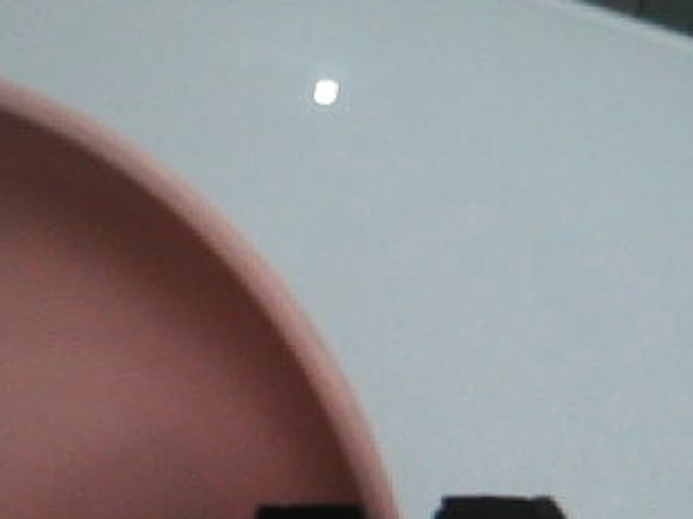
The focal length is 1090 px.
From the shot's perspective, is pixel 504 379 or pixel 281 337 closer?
pixel 281 337

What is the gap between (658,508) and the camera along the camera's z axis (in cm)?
40.3

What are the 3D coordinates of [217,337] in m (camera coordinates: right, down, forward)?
(-0.018, 0.011, 0.150)

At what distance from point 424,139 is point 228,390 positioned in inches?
18.57

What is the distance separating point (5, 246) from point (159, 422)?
0.03m

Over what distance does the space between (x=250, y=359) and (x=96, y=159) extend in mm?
34

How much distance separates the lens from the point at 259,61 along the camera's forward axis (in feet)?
2.27

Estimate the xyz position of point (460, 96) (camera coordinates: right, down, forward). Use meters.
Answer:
(0.067, -0.096, 0.646)

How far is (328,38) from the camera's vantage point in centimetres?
70.8

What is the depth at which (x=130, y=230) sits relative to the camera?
0.15 meters

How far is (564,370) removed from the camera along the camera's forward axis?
1.518 ft

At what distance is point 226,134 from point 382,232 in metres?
0.13

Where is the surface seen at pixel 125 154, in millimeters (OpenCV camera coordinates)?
(-25, -12, 127)

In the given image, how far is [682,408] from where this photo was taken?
1.452 feet

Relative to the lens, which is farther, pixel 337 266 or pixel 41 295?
pixel 337 266

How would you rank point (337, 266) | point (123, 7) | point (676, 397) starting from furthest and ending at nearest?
point (123, 7), point (337, 266), point (676, 397)

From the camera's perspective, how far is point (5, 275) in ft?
0.51

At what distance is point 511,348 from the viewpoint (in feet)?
1.56

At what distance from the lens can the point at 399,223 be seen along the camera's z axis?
55.2cm

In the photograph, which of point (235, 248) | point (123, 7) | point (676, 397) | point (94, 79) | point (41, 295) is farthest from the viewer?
point (123, 7)

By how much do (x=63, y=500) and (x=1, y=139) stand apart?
0.183 ft

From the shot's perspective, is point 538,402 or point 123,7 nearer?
point 538,402

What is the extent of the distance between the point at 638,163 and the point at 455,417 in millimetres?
210
